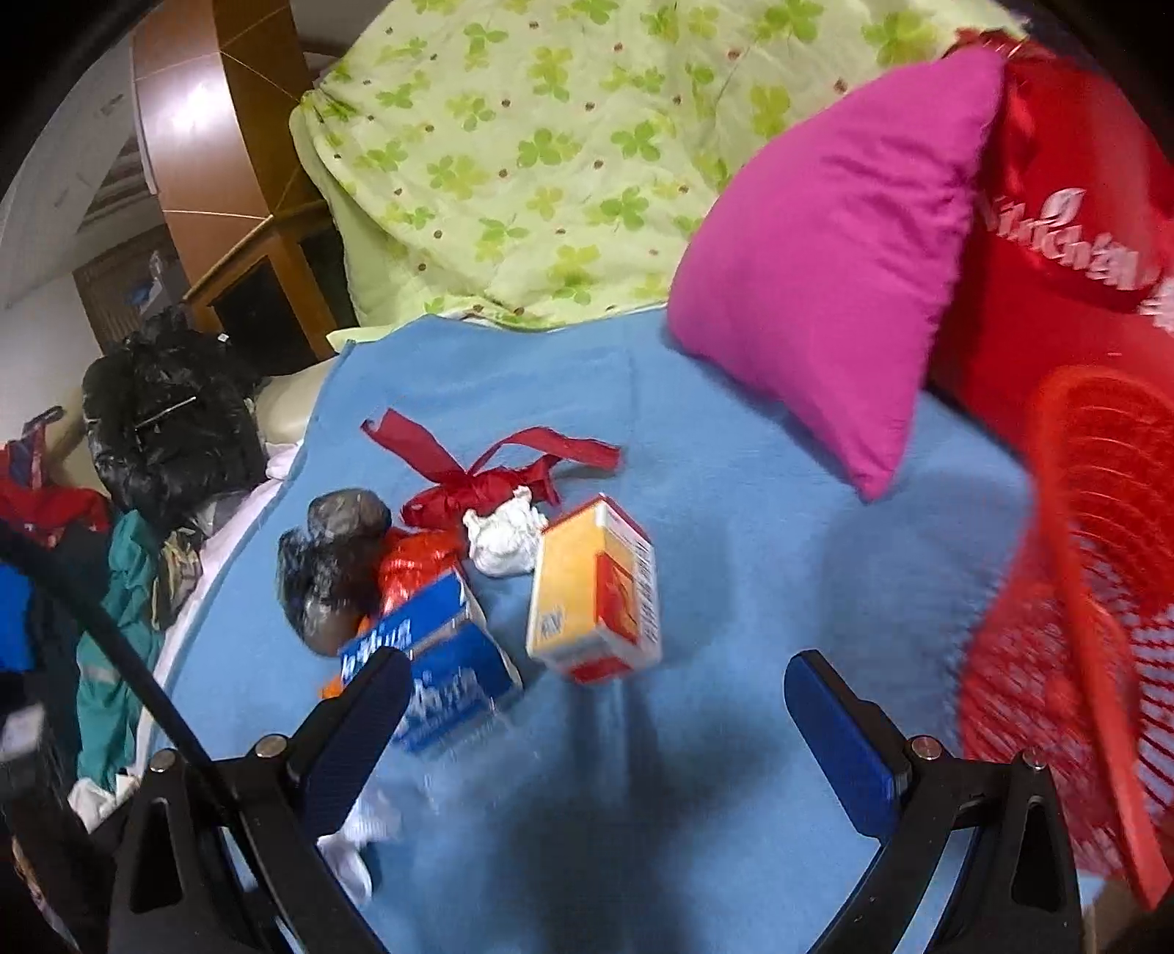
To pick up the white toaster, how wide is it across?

No white toaster in this image

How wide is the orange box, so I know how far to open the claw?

6.6 centimeters

